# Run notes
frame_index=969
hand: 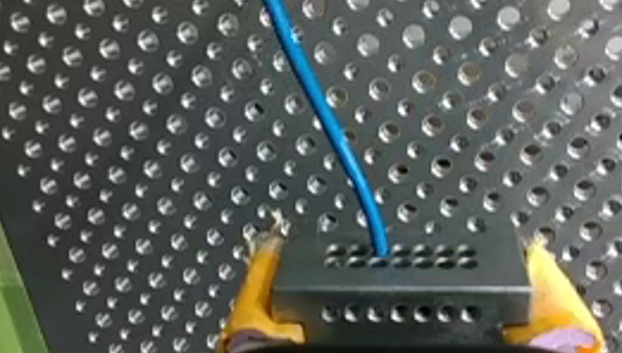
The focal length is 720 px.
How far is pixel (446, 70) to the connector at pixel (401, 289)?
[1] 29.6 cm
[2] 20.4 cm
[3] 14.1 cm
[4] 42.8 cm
2

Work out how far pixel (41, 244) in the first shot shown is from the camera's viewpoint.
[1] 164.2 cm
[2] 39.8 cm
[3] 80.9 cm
2

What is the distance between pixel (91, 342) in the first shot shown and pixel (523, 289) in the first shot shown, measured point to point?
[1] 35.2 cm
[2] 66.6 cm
1

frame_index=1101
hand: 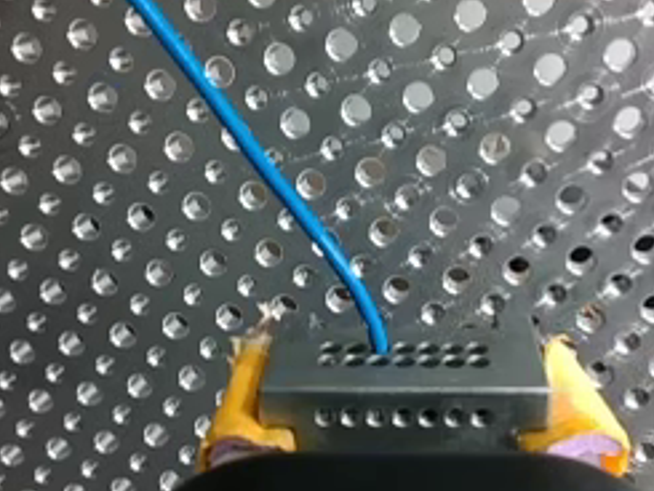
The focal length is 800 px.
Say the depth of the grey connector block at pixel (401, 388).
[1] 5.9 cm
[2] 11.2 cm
2

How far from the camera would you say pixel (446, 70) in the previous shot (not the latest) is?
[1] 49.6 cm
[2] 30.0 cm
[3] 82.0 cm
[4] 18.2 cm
2

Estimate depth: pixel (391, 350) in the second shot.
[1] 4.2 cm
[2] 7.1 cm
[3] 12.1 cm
3

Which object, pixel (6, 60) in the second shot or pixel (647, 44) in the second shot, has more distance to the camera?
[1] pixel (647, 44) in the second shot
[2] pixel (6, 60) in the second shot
2

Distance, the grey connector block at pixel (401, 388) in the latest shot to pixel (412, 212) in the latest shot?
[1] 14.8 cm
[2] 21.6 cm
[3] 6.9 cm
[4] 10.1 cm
1

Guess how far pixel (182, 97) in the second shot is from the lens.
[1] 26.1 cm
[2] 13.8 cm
1

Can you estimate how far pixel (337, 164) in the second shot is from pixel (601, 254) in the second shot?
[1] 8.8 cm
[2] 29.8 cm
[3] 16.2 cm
1

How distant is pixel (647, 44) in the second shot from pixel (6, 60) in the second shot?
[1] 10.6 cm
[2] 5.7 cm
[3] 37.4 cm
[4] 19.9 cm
4

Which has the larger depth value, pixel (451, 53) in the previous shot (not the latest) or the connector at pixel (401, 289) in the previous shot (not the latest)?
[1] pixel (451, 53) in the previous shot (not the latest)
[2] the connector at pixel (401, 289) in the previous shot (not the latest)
1

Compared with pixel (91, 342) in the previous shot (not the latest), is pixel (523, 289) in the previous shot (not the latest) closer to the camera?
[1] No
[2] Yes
2

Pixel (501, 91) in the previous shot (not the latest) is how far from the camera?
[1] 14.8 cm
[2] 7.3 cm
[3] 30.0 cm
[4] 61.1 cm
3

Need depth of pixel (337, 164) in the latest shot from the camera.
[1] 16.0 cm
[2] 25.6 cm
2

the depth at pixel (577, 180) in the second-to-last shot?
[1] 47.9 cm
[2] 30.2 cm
2

